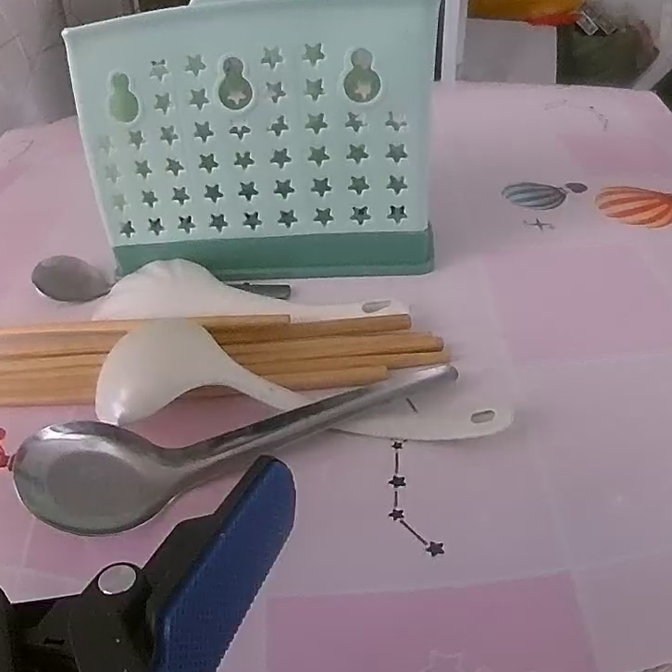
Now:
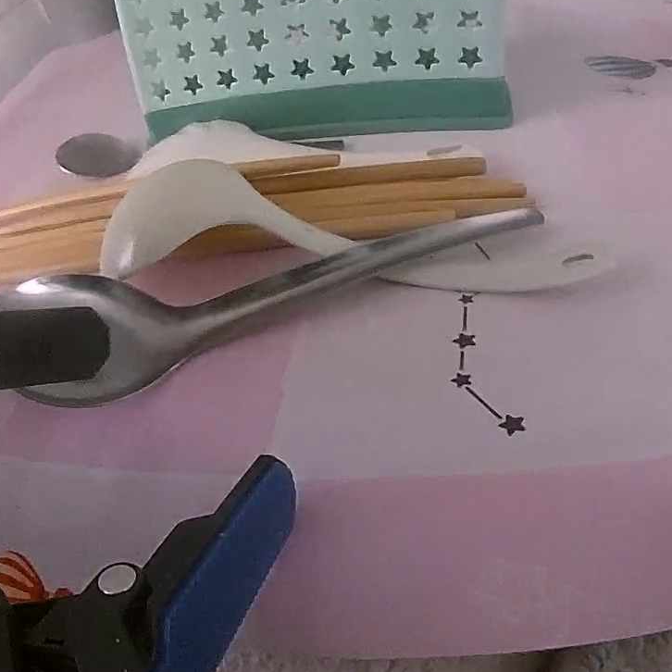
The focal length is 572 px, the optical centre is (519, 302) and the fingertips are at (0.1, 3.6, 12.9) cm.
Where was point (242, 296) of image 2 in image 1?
[219, 443]
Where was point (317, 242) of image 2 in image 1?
[278, 399]
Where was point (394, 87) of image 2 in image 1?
[332, 238]
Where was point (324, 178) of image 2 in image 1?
[276, 332]
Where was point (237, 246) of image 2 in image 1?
[209, 394]
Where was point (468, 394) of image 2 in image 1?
[402, 525]
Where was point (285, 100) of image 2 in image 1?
[238, 246]
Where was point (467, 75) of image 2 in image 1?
[395, 229]
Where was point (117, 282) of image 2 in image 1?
[118, 429]
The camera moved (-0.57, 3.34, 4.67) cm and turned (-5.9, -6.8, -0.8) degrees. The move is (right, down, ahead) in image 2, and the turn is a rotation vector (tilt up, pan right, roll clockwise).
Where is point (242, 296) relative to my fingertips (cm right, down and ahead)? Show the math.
Same point in image 1: (219, 443)
Lens distortion: too large to triangulate
Depth by eye ≈ 15.8 cm
Right of the camera ≈ -8.4 cm
Down from the camera ≈ -0.2 cm
Offset = (right, down, depth) - fingertips = (-8.4, -0.2, 15.8) - (0.1, 3.6, 12.9) = (-8.5, -3.8, 2.9) cm
Is that point where the fingertips would close? no
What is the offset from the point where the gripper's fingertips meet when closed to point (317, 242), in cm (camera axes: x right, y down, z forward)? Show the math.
Same point in image 1: (278, 399)
Lens distortion: too large to triangulate
Depth by eye ≈ 16.8 cm
Right of the camera ≈ -6.2 cm
Down from the camera ≈ -1.8 cm
Offset = (right, down, depth) - fingertips = (-6.2, -1.8, 16.8) - (0.1, 3.6, 12.9) = (-6.3, -5.4, 3.9) cm
Is that point where the fingertips would close? no
